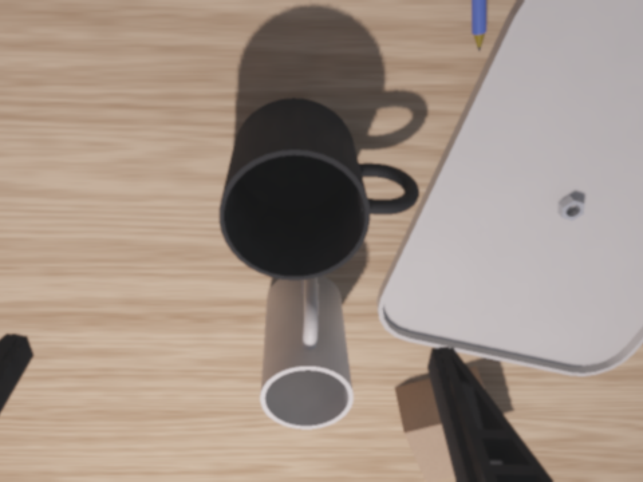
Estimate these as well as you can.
> Say the depth of the tray seen at column 588, row 138. Answer in m.
~0.388 m
> I want to know how far the tray seen at column 588, row 138 is from the mug seen at column 300, row 193. Answer in m.
~0.210 m
> What's the spatial distance between point column 432, row 188 and the nut seen at column 574, row 212, in m?
~0.115 m
> What's the range from the camera to the nut seen at column 574, row 212, in m?
~0.417 m
> Is the mug seen at column 300, row 193 nearer than 0.7 m to the camera or not? (yes/no)
Yes
> Estimate depth: point column 432, row 188. Answer in m.
~0.397 m
